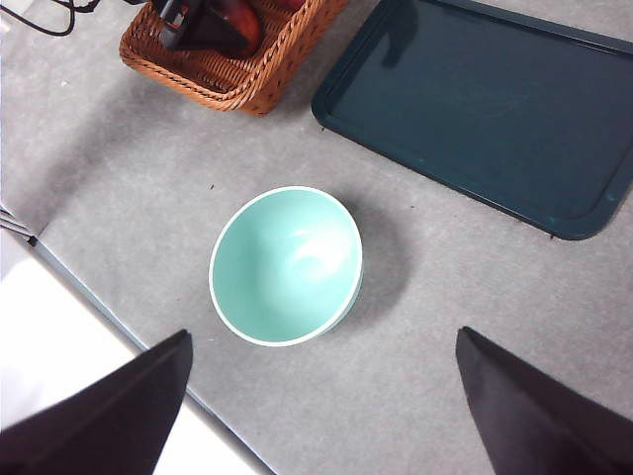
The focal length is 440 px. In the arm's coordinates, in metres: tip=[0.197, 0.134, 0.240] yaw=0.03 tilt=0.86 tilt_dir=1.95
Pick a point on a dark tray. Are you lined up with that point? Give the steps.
Dark tray: pixel (484, 110)
Where the gripper would land if lowered vertically: (435, 401)
Gap right in the image ~ 0.061 m
Gap up in the image ~ 0.223 m
Image right, in the arm's axes = (cos(yaw), sin(yaw)) = (cos(0.03), sin(0.03)) = (1.000, 0.030)
Image up, in the arm's axes = (-sin(yaw), cos(yaw)) = (-0.030, 1.000)
Move = gap right * image right + gap up * image up = 0.061 * (1.000, 0.030) + 0.223 * (-0.030, 1.000) = (0.054, 0.225) m
Target = tip + move = (0.197, 0.134) + (0.054, 0.225) = (0.251, 0.359) m
Distance to move = sqrt(0.054**2 + 0.225**2) = 0.231 m
Lined up (within 0.02 m)? 0.231 >= 0.02, so no
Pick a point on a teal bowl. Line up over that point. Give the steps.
Teal bowl: pixel (288, 265)
Where the gripper would land if lowered vertically: (435, 401)
Gap right in the image ~ -0.112 m
Gap up in the image ~ 0.108 m
Image right, in the arm's axes = (cos(yaw), sin(yaw)) = (cos(0.03), sin(0.03)) = (1.000, 0.030)
Image up, in the arm's axes = (-sin(yaw), cos(yaw)) = (-0.030, 1.000)
Move = gap right * image right + gap up * image up = -0.112 * (1.000, 0.030) + 0.108 * (-0.030, 1.000) = (-0.115, 0.105) m
Target = tip + move = (0.197, 0.134) + (-0.115, 0.105) = (0.082, 0.239) m
Distance to move = sqrt((-0.115)**2 + 0.105**2) = 0.156 m
Lined up before moving (within 0.02 m)? 0.156 >= 0.02, so no
